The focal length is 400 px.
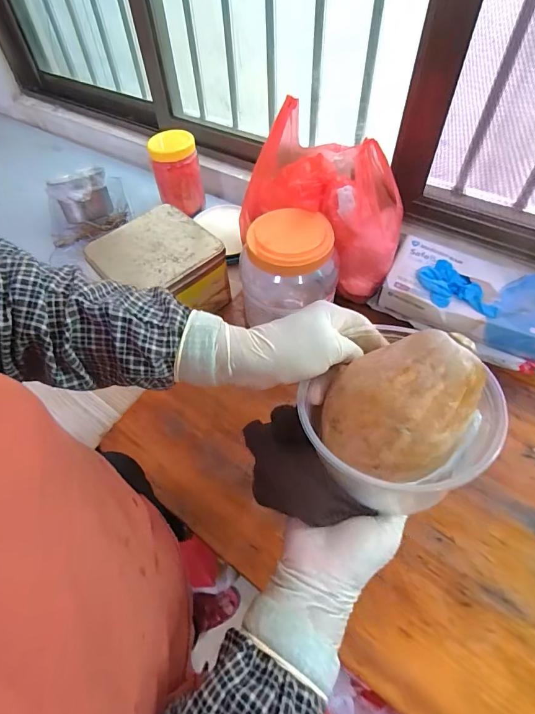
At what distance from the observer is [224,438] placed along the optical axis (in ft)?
1.85

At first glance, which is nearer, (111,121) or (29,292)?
(29,292)

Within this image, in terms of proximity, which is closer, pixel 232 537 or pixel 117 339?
pixel 117 339

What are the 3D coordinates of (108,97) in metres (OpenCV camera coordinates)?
(-0.434, -0.709, 0.964)

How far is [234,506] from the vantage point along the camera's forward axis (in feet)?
1.69

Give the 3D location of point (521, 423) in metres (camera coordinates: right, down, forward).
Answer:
(0.337, 0.081, 0.571)

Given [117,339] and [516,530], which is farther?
[516,530]

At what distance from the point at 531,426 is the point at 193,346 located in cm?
50.1

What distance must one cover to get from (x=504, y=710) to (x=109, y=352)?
0.49 m

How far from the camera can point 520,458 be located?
1.787 ft

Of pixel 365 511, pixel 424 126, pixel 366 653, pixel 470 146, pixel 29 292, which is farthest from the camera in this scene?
pixel 470 146

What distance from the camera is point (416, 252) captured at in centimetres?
63.8

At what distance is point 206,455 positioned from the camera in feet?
1.77

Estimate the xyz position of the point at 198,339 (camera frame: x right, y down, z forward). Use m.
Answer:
(-0.052, -0.015, 0.283)

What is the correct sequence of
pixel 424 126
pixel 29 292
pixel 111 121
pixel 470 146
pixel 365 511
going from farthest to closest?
pixel 111 121 > pixel 470 146 > pixel 424 126 > pixel 365 511 > pixel 29 292

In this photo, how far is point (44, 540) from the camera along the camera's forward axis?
0.19m

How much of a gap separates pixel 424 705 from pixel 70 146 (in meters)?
1.34

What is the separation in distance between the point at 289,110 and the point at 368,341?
1.290 feet

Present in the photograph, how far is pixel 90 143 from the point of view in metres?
1.01

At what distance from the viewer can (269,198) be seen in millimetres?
599

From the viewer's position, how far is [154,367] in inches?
11.35

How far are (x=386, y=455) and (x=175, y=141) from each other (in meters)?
0.69

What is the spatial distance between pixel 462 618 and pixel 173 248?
58.6 centimetres
